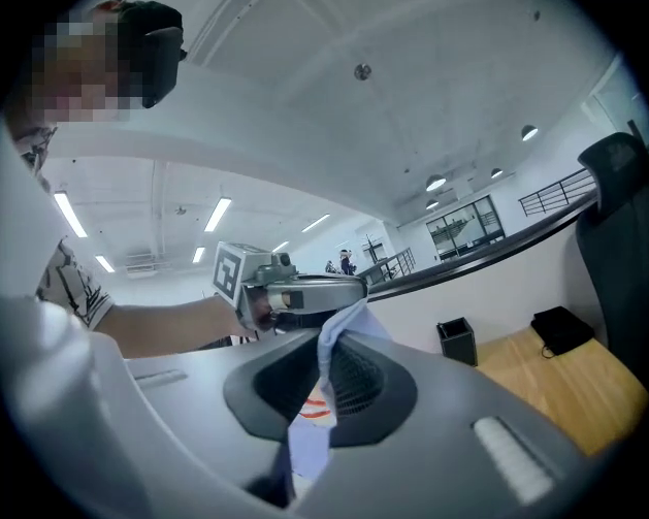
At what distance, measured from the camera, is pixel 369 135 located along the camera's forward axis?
8.414 ft

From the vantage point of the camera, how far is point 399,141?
283.9cm

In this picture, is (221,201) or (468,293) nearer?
(468,293)

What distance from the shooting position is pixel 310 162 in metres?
1.795

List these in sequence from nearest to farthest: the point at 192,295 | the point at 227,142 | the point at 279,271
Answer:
the point at 279,271
the point at 227,142
the point at 192,295

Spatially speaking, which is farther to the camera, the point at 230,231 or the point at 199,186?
the point at 230,231

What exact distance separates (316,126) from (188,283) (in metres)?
5.916

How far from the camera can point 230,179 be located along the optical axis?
2756 mm

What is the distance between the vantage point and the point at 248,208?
389.1 centimetres

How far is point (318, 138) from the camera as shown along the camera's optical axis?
7.130 ft

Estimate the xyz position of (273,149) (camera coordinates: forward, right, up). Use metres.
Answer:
(1.327, -0.517, 1.112)

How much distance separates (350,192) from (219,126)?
211.4 cm

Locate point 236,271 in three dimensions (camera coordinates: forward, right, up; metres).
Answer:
(0.158, -0.096, -0.014)

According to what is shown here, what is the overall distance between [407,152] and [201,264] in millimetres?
7452

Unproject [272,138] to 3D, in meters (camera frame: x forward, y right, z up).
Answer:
(1.354, -0.557, 1.282)

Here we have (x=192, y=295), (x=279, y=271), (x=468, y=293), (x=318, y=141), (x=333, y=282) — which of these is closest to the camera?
(x=333, y=282)

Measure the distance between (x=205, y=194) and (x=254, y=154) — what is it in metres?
2.673

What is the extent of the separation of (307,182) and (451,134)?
4392 mm

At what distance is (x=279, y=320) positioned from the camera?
18.3cm

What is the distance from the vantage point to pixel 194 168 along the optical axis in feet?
6.849

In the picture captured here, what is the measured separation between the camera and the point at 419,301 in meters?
0.423

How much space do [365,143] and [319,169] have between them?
1.761 metres

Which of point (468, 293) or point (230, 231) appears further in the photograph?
point (230, 231)
